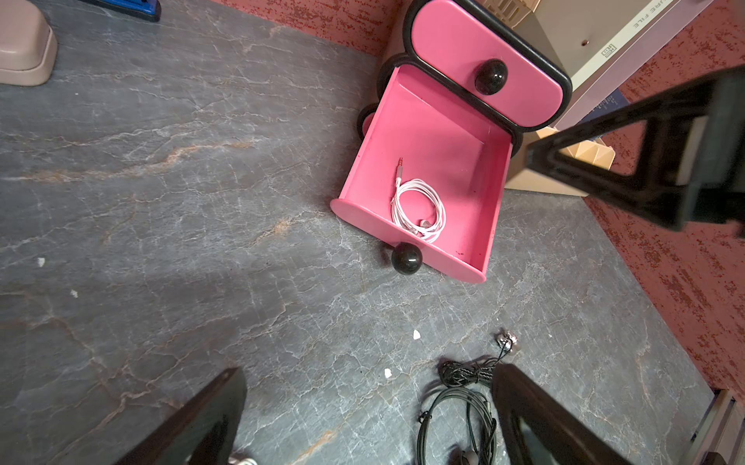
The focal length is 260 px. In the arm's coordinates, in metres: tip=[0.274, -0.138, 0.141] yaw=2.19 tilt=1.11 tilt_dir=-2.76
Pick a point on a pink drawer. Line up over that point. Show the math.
Pink drawer: pixel (435, 133)
Where the gripper would land: (292, 398)
Error right in the picture ≈ 0.118 m
Error up in the picture ≈ 0.266 m
Picture right, in the arm's axes = (cos(yaw), sin(yaw)) = (cos(2.19), sin(2.19)) = (-0.580, 0.814)
Picture up, in the arm's axes = (-sin(yaw), cos(yaw)) = (-0.814, -0.580)
Move = error right × picture right + error up × picture up = 0.118 × (-0.580, 0.814) + 0.266 × (-0.814, -0.580) = (-0.285, -0.058) m
New position = tip + move = (0.274, -0.138) + (-0.285, -0.058) = (-0.011, -0.196) m
Length of the move = √((-0.285)² + (-0.058)²) = 0.291 m
Lined up before the move (within 0.02 m)? 0.291 ≥ 0.02, so no
